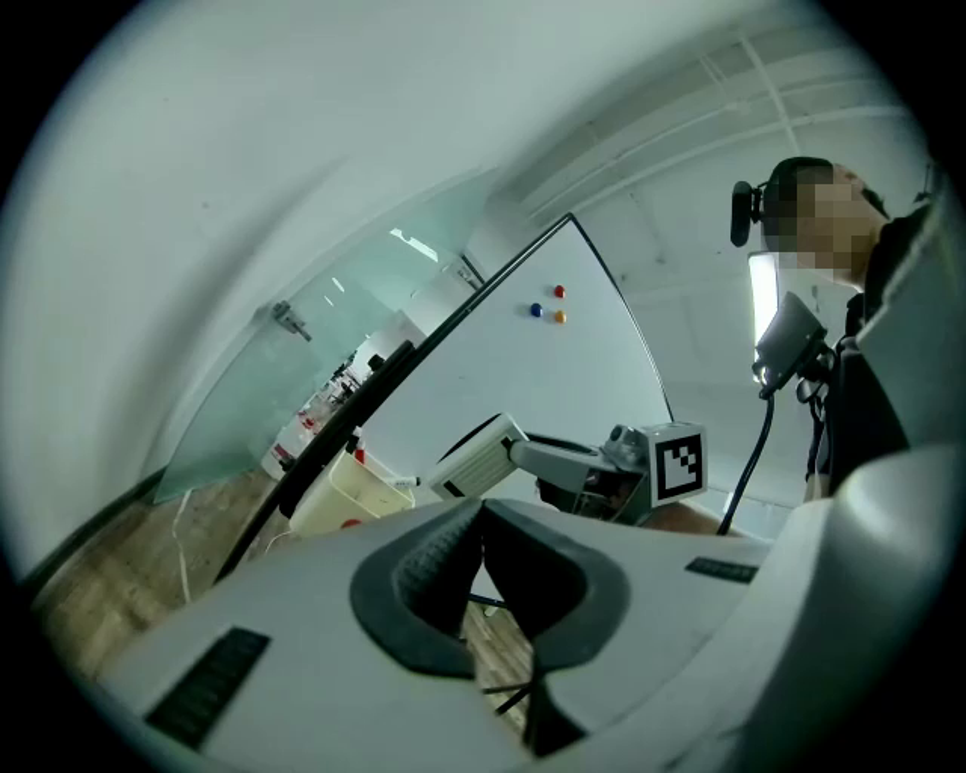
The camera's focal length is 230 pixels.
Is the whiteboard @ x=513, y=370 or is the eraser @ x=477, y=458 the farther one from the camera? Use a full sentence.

Seen from the camera, of the whiteboard @ x=513, y=370 and the eraser @ x=477, y=458 the further one is the whiteboard.

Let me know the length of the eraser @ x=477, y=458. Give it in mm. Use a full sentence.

Along its longest axis, the eraser @ x=477, y=458 measures 107 mm.

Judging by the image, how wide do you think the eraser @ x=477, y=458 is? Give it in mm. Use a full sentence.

The span of the eraser @ x=477, y=458 from edge to edge is 57 mm.

